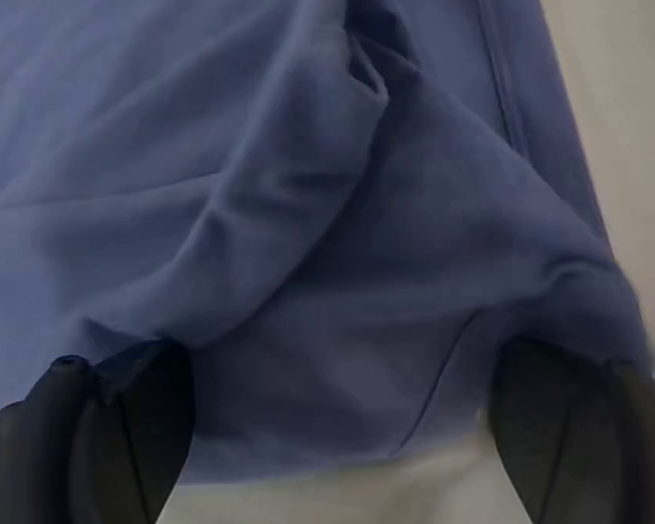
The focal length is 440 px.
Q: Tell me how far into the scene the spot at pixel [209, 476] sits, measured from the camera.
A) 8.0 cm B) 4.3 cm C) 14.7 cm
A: C) 14.7 cm
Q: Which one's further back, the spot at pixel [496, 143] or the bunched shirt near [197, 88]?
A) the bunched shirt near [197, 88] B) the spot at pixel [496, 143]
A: A) the bunched shirt near [197, 88]
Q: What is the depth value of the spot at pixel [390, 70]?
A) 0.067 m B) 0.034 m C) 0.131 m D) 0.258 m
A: C) 0.131 m
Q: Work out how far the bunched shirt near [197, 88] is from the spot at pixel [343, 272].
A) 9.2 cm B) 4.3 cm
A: A) 9.2 cm
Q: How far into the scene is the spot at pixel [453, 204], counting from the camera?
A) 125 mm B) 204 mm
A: A) 125 mm
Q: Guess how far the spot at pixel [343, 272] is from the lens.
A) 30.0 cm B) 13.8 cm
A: B) 13.8 cm
